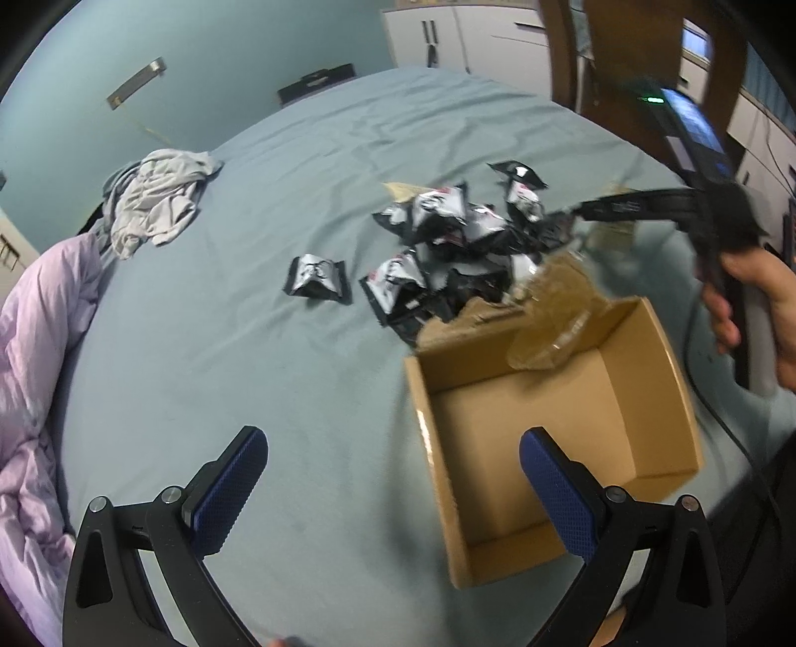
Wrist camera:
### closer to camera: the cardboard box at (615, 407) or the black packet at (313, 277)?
In this photo, of the cardboard box at (615, 407) and the black packet at (313, 277), the one closer to the camera is the cardboard box.

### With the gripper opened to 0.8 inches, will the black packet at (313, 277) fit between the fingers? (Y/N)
N

